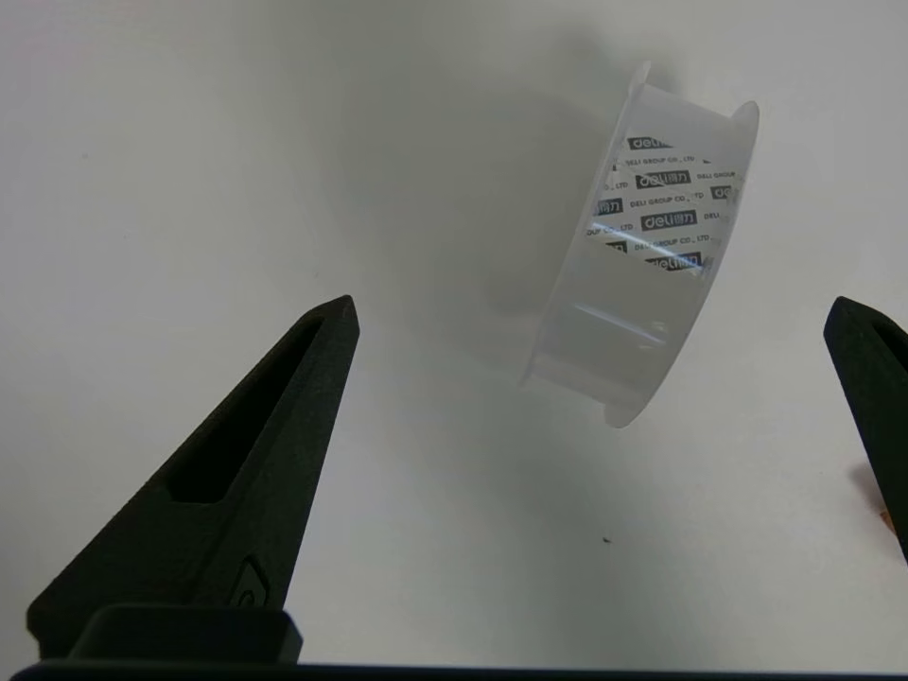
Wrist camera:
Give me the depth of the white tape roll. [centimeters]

Around 14.8 cm.

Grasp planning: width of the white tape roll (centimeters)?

Approximately 3.5 cm.

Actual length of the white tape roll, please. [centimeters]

Around 8.4 cm, longest side.

